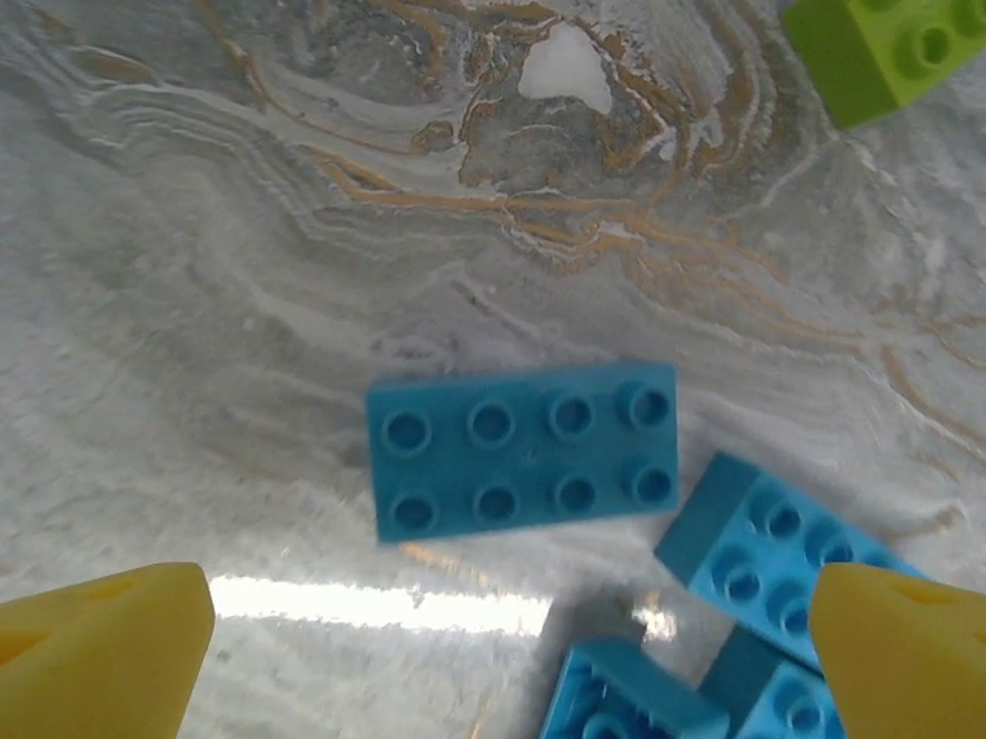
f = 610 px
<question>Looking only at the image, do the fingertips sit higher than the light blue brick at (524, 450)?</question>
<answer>no</answer>
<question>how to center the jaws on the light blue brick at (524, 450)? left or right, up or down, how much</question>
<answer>right: 0.1 in, up: 0.2 in</answer>
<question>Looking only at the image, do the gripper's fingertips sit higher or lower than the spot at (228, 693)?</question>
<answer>higher</answer>
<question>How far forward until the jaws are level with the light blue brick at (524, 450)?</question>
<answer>roughly 1.4 in</answer>
